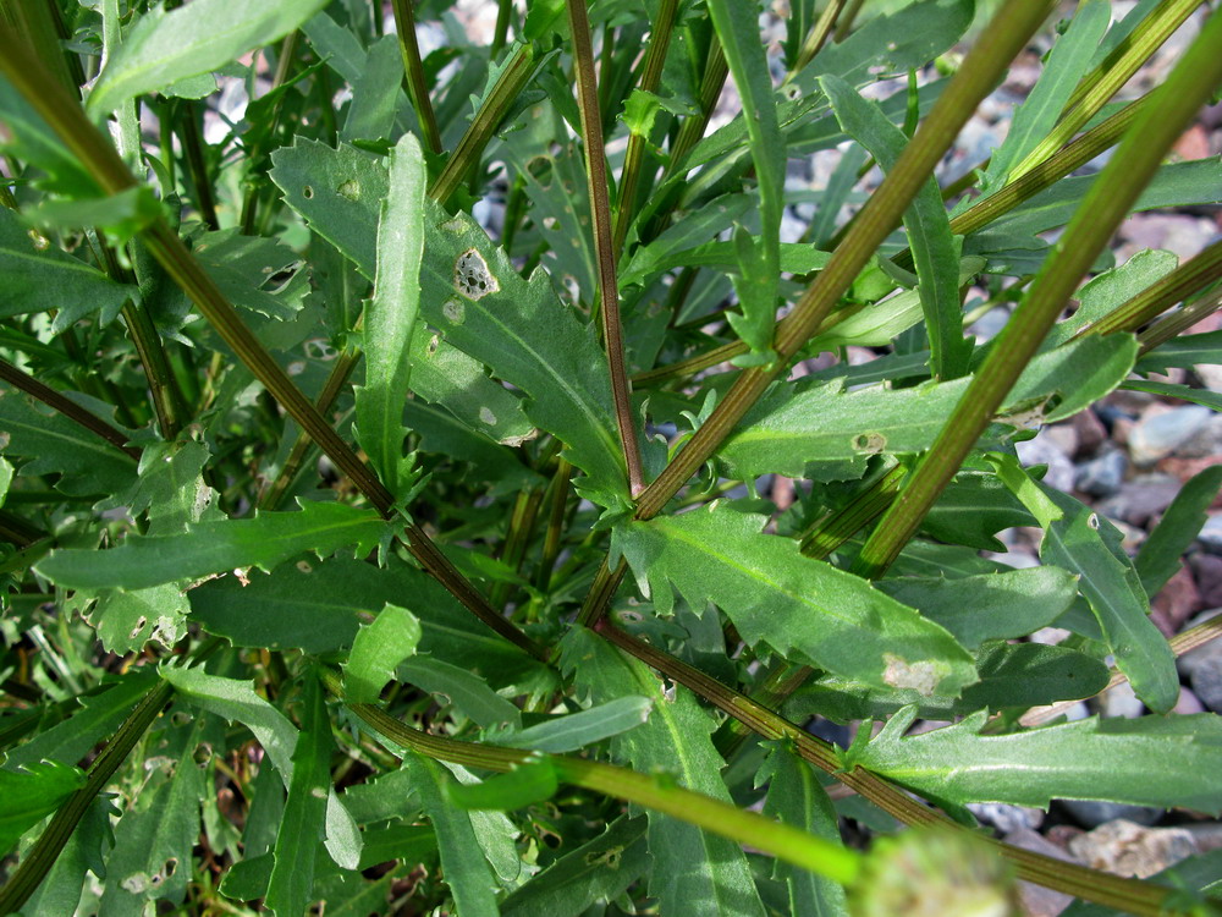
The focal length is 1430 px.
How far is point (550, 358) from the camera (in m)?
0.264
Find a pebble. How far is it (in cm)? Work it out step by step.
Pixel: (1133, 849)
Endpoints: (1069, 849), (1195, 847)
Size in the image = sqrt((1195 - 1069)**2 + (849 - 847)**2) = 126 px
Actual size ~ 3.4 cm
Distance from the camera = focal length * actual size / size in the image = 1430 * 3.4 / 126 = 38.6 cm
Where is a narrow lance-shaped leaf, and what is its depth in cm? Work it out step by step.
Pixel: (392, 318)
Endpoints: (381, 479), (396, 83)
Size in the image = sqrt((396 - 381)**2 + (479 - 83)**2) = 396 px
Actual size ~ 6.5 cm
Distance from the camera = focal length * actual size / size in the image = 1430 * 6.5 / 396 = 23.5 cm
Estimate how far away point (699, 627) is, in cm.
30.2
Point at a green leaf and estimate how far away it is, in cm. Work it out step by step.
Pixel: (908, 412)
Endpoints: (717, 452), (1132, 364)
Size in the image = sqrt((1132 - 717)**2 + (452 - 364)**2) = 424 px
Actual size ~ 6.9 cm
Distance from the camera = focal length * actual size / size in the image = 1430 * 6.9 / 424 = 23.3 cm
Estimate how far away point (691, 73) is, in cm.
30.2
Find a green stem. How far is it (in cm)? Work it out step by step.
Pixel: (629, 790)
Endpoints: (325, 684), (860, 863)
Size in the image = sqrt((860 - 325)**2 + (863 - 684)**2) = 564 px
Actual size ~ 7.1 cm
Distance from the camera = focal length * actual size / size in the image = 1430 * 7.1 / 564 = 18.0 cm
